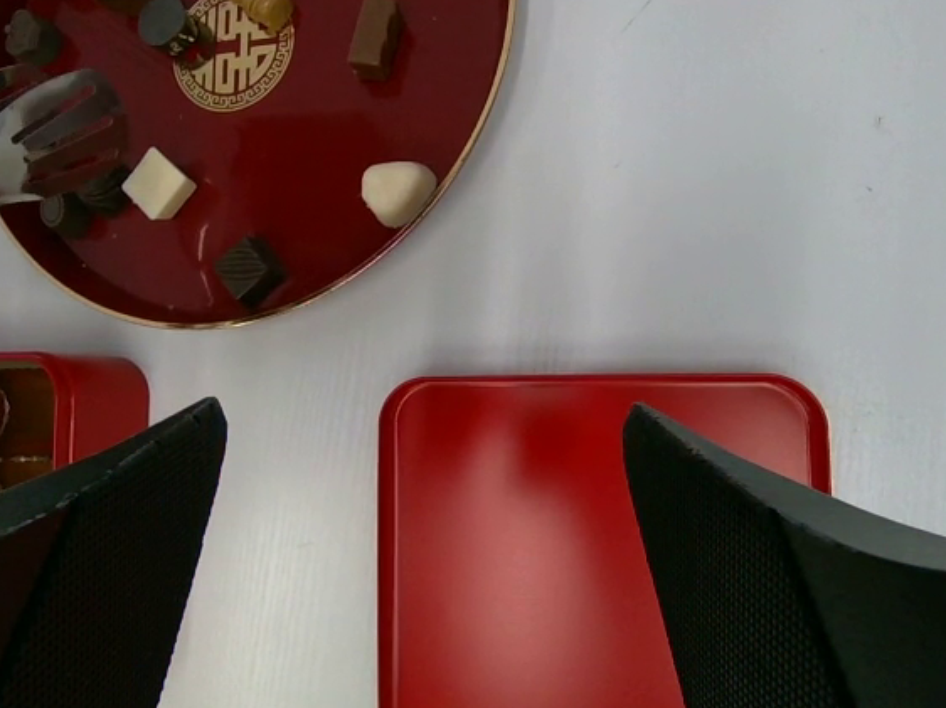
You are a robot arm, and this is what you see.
Operator: Splitting the image down the middle and listing items per half, on which half's list, left or right, does the round plate at <275, 130> not appear?
Robot: right
Operator: In standard image coordinates, is the x value of the round plate at <275, 130> less than half the image width?
Robot: yes
